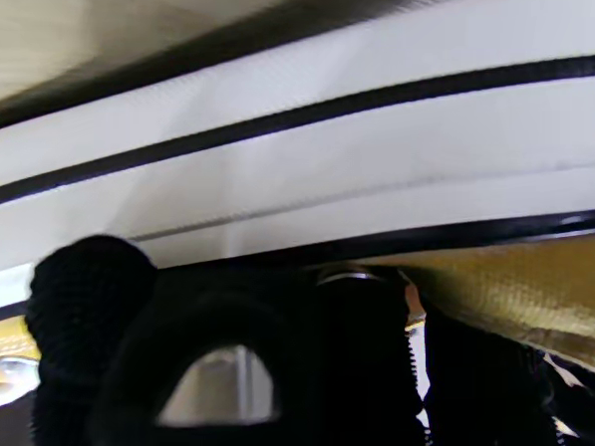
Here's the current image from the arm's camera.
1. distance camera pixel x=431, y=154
6.9 centimetres
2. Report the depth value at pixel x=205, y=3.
9.0 centimetres
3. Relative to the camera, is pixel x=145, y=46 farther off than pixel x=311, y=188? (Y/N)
Y
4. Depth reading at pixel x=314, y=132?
7.2 centimetres
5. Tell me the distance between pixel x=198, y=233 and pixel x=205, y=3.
3.8 centimetres
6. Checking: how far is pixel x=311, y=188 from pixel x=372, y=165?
0.9 centimetres
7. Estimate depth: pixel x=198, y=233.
7.9 centimetres
